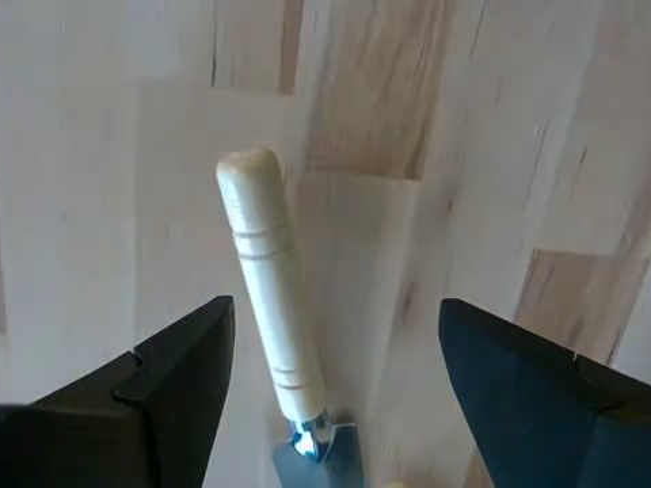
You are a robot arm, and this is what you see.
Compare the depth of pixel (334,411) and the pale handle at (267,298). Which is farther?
Pixel (334,411).
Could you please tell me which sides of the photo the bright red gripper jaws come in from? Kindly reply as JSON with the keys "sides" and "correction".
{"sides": ["left", "right"], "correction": "The gripper jaws are black or very dark, not bright red."}
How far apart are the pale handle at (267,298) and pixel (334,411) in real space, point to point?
Roughly 0.064 meters.
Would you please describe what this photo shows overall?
A tool with a pale, rounded handle and a grey metal part lies on a light wooden surface made of joined planks. The handle has a few grooves around it, and the metal part runs off the bottom edge of the photo. Two dark gripper jaws reach in from the lower left and lower right, on either side of the tool.
